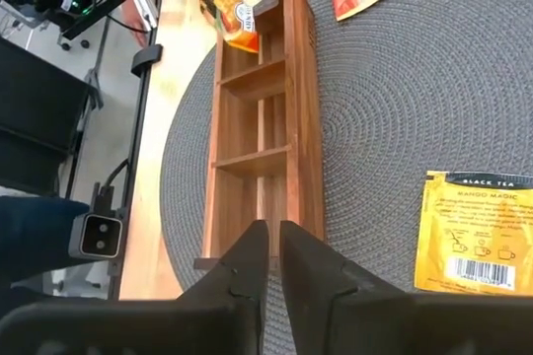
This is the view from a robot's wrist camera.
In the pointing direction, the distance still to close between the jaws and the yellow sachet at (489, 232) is 6 cm.
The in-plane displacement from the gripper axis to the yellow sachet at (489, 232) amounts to 13 cm to the right and 4 cm down.
